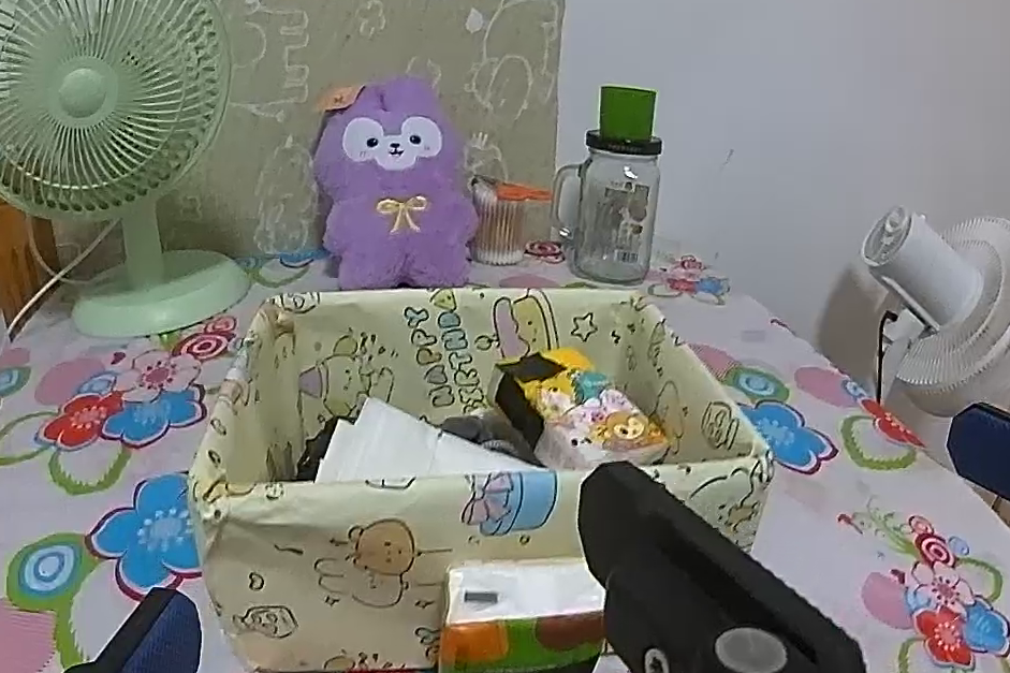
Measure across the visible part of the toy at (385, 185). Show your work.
True size ≈ 13.6 cm
Edges: (318, 192), (466, 177)
Size in pixels = √((466 − 318)² + (192 − 177)²) = 149 px
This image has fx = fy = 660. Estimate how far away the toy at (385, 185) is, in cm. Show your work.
Depth = focal length × true size / size in pixels = 660 × 13.6 / 149 = 60.2 cm
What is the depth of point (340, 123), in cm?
56.5
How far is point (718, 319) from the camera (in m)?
0.551
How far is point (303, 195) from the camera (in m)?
0.654
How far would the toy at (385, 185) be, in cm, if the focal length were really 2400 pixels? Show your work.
Depth = focal length × true size / size in pixels = 2400 × 13.6 / 149 = 219.1 cm
